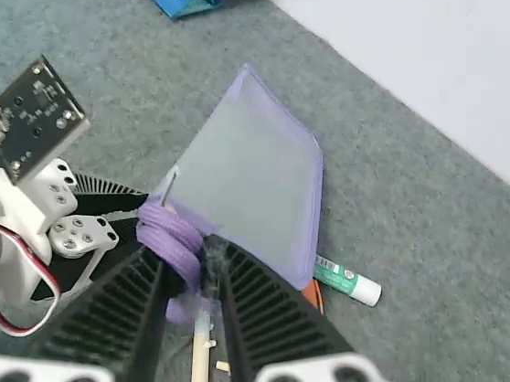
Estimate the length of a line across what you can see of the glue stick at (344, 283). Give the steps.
Real size: about 1.9 cm
Endpoints: (341, 291), (351, 271)
Apparent size = sqrt((351 - 341)^2 + (291 - 271)^2) = 22 px
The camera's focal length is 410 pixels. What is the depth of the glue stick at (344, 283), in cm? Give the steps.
Depth = focal length * real size / apparent size = 410 * 1.9 / 22 = 35.4 cm
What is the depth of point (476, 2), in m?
0.407
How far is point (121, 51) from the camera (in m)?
0.490
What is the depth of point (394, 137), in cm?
47.9
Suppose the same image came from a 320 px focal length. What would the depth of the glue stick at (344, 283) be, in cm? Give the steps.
Depth = focal length * real size / apparent size = 320 * 1.9 / 22 = 27.6 cm
